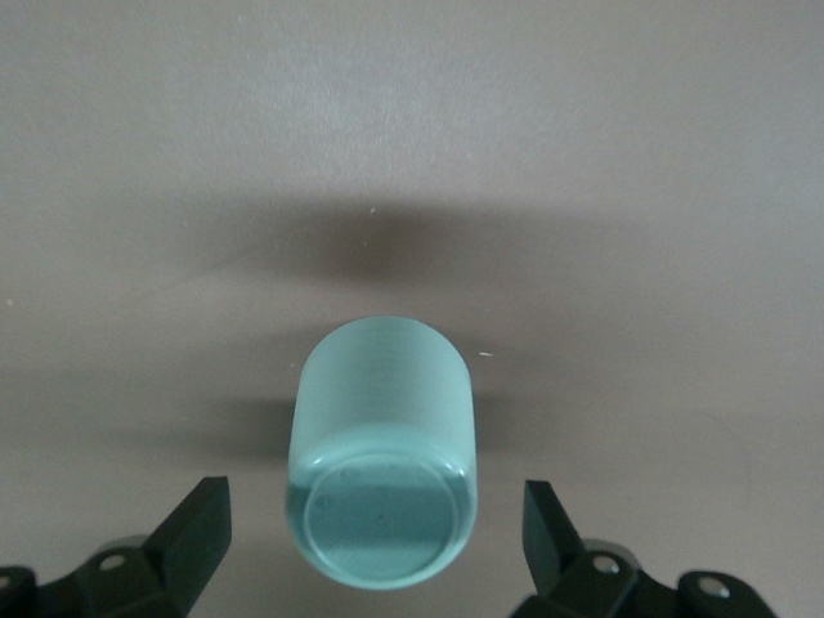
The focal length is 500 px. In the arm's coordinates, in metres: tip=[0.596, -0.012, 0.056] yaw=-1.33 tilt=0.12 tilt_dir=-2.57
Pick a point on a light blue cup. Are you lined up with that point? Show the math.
Light blue cup: pixel (381, 501)
Spot straight below the gripper: (382, 492)
Offset right in the image ≈ 0.001 m
Offset up in the image ≈ 0.012 m
Image right, in the arm's axes = (cos(yaw), sin(yaw)) = (cos(-1.33), sin(-1.33)) = (0.238, -0.971)
Image up, in the arm's axes = (-sin(yaw), cos(yaw)) = (0.971, 0.238)
Move = offset right · image right + offset up · image up = 0.001 · (0.238, -0.971) + 0.012 · (0.971, 0.238) = (0.012, 0.002) m
New position = tip + move = (0.596, -0.012) + (0.012, 0.002) = (0.608, -0.010) m
Length of the move = √(0.012² + 0.002²) = 0.012 m
Lined up (within 0.02 m)? 0.012 < 0.02, so yes
